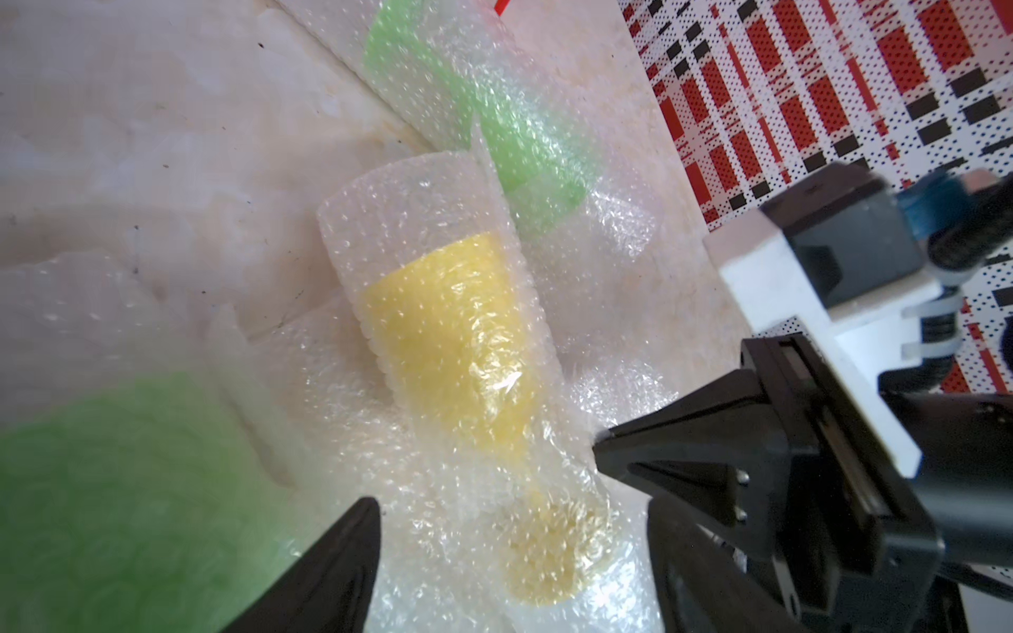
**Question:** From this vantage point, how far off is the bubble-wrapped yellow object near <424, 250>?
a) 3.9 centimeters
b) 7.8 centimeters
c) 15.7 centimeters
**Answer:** c)

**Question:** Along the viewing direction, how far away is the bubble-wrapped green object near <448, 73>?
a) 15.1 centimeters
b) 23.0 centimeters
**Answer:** b)

